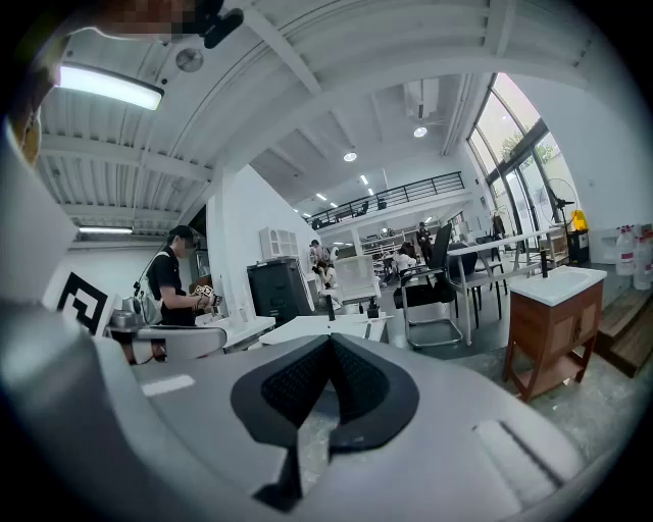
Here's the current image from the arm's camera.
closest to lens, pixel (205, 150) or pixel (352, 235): pixel (205, 150)
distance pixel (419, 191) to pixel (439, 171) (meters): 1.09
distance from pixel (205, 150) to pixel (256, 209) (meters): 1.69
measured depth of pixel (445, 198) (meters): 4.44
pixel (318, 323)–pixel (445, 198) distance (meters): 6.04
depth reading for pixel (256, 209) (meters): 3.08
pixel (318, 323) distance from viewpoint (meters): 0.97
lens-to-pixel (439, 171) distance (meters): 4.51
